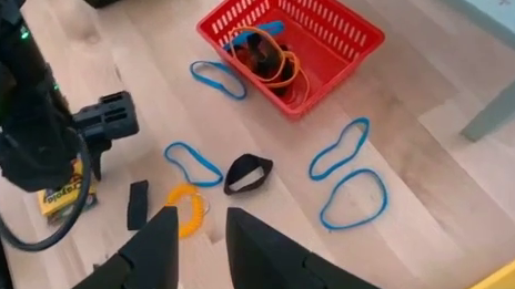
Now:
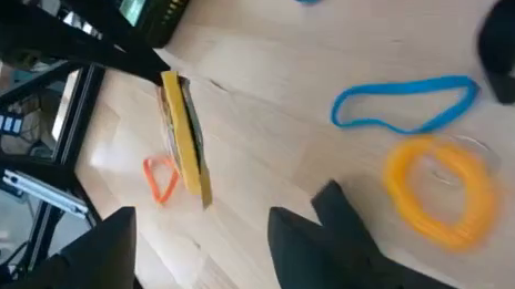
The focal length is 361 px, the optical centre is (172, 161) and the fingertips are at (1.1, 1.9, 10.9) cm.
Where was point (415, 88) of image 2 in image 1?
[205, 163]
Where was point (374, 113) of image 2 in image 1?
[184, 162]
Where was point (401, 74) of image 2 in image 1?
[206, 152]
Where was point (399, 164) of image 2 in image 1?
[178, 192]
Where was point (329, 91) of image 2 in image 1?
[174, 135]
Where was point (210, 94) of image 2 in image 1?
[110, 76]
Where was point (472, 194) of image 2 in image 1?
[193, 218]
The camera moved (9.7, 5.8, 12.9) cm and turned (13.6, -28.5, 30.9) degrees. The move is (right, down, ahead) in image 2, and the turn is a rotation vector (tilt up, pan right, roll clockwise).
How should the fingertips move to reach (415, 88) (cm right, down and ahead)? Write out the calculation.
In image 1: (205, 163)
Lens distortion: small
Corrected for the turn = (205, 163) rotated by (-13.6, 28.5, -30.9) degrees = (428, 179)
Shift in y = 179 - 88 = 91 px
Pixels from centre = 179 - 161 = 18 px
Depth = (focal length * move down - pixels from centre * move ahead) / shift = (361 * 5.8 - 18 * 12.9) / 91 = (2093.8 - 232.2) / 91 = 1861.6 / 91 = 20.5 cm
Right of the camera ~ 14.0 cm
Down from the camera ~ -4.2 cm
Offset = (right, down, depth) - fingertips = (14.0, -4.2, 20.5) - (1.1, 1.9, 10.9) = (12.9, -6.1, 9.6) cm
Would closing now pinch that exact spot? no
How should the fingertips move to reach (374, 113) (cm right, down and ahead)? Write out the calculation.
In image 1: (184, 162)
Lens distortion: small
Corrected for the turn = (184, 162) rotated by (-13.6, 28.5, -30.9) degrees = (402, 192)
Shift in y = 192 - 113 = 79 px
Pixels from centre = 192 - 161 = 31 px
Depth = (focal length * move down - pixels from centre * move ahead) / shift = (361 * 5.8 - 31 * 12.9) / 79 = (2093.8 - 399.9) / 79 = 1693.9 / 79 = 21.4 cm
Right of the camera = (x - centre x) * depth / focal length = (374 - 172) * 21.4 / 361 = 12.0 cm
Down from the camera = (y - centre y) * depth / focal length = (113 - 161) * 21.4 / 361 = -2.8 cm
Offset = (right, down, depth) - fingertips = (12.0, -2.8, 21.4) - (1.1, 1.9, 10.9) = (10.9, -4.7, 10.5) cm
Would closing now pinch that exact spot? no
